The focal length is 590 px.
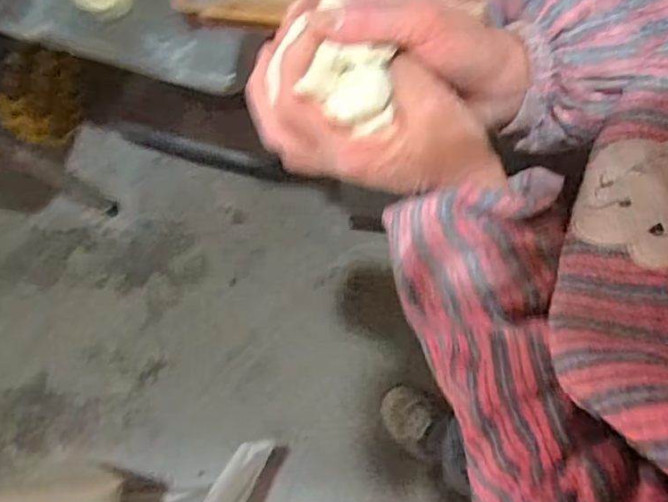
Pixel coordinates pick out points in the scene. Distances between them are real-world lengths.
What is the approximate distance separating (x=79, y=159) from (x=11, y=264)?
304mm

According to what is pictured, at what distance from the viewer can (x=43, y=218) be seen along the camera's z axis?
5.037 ft

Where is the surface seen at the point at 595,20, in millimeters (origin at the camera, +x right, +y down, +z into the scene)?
(134, -118, 281)

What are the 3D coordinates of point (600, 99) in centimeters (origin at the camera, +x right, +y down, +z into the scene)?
(14.5, -8.2, 30.4)

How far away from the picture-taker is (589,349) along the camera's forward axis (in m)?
0.240

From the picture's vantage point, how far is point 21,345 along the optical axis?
4.761 feet

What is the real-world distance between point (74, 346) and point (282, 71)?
131.2 centimetres

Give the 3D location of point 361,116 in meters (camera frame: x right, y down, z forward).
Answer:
(0.014, -0.065, 0.281)

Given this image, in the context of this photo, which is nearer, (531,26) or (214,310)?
(531,26)

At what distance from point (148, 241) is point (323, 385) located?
21.24 inches

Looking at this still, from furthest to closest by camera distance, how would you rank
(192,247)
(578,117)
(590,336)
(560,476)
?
(192,247) → (578,117) → (560,476) → (590,336)

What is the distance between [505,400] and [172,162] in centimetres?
132.2

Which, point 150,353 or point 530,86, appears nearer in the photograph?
point 530,86

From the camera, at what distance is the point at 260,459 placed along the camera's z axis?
94.4 cm

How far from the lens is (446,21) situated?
0.275m

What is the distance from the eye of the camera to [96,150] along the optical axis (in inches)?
57.95

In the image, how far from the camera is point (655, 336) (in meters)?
0.231

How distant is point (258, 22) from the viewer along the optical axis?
578 millimetres

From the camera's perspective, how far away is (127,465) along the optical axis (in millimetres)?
1354

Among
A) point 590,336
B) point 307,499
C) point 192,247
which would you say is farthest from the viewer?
point 192,247

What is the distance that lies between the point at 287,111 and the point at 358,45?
0.051m

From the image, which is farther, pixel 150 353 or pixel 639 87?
pixel 150 353

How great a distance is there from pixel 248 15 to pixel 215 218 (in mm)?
919
